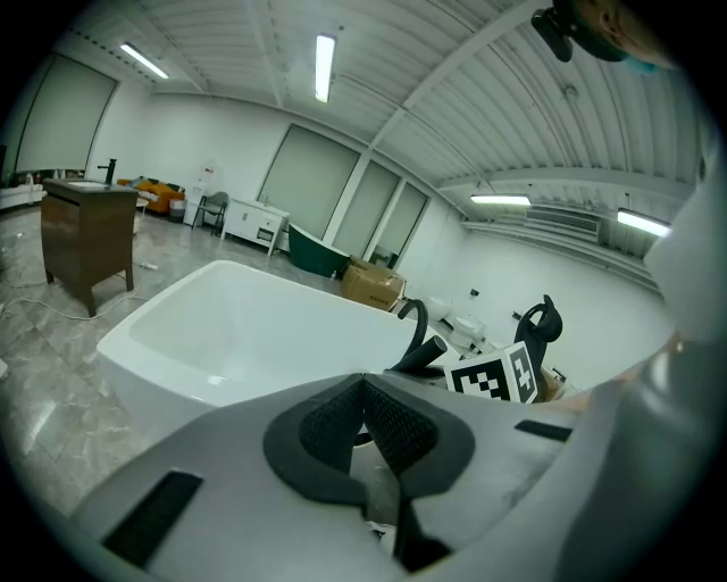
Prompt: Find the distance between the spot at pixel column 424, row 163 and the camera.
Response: The spot at pixel column 424, row 163 sits about 119.4 inches away.

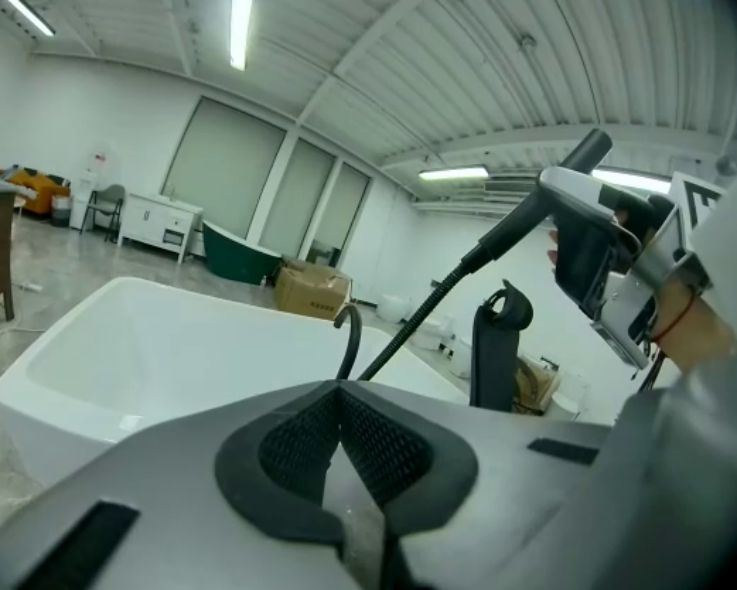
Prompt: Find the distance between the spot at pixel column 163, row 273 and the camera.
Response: The spot at pixel column 163, row 273 sits about 75.4 inches away.

